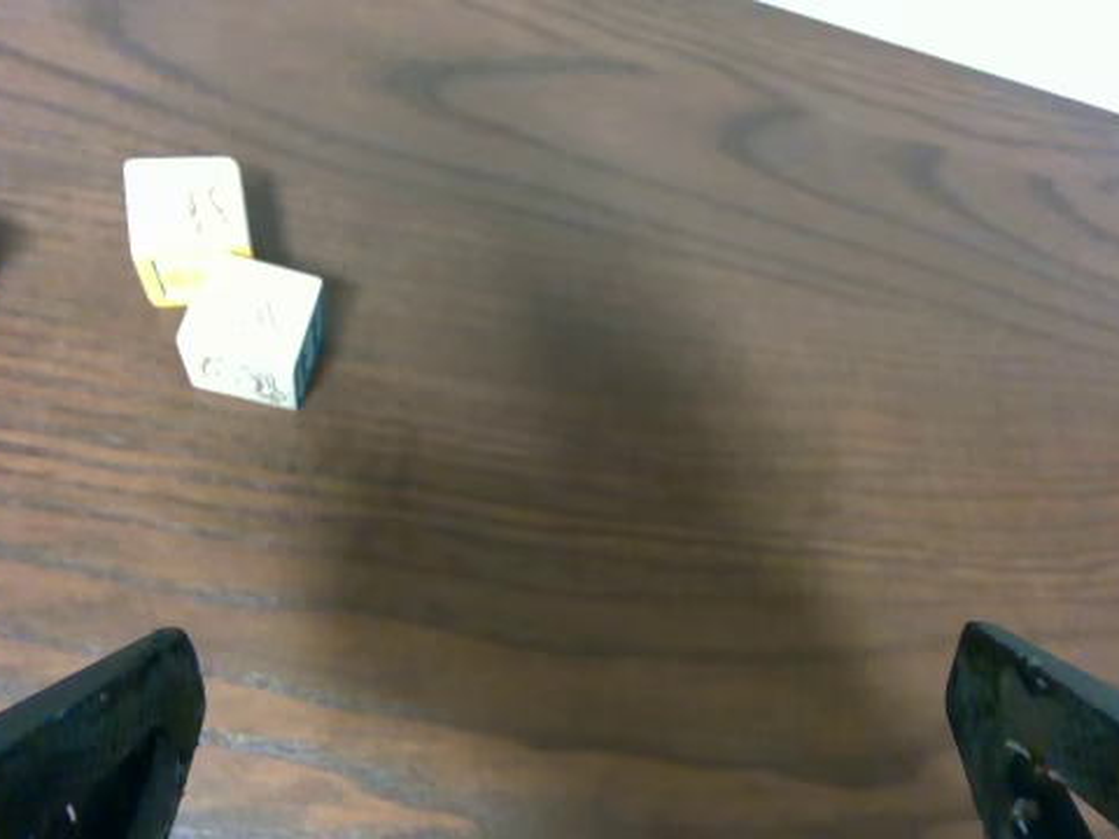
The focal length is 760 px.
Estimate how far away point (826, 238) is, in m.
0.314
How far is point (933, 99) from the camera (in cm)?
37.3
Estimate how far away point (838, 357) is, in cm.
29.2
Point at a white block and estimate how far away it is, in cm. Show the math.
Position in the image: (252, 322)
Edges: (236, 394), (266, 265)
Span in pixels = sqrt((266 - 236)^2 + (394 - 265)^2) = 132 px
True span: about 3.8 cm
Distance = focal length * true span / span in pixels = 760 * 3.8 / 132 = 21.9 cm
